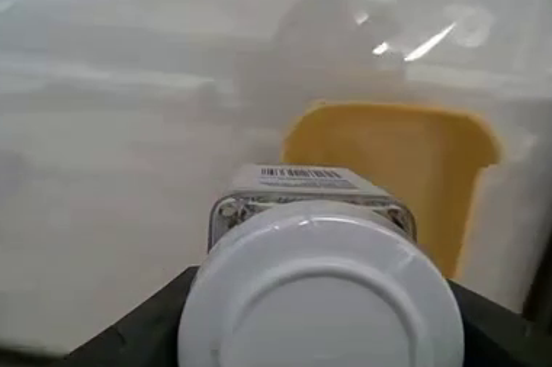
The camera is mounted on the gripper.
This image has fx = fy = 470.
Q: Under 0.8in from my fingertips to the white-lidded spice jar at [321, 327]?
A: No
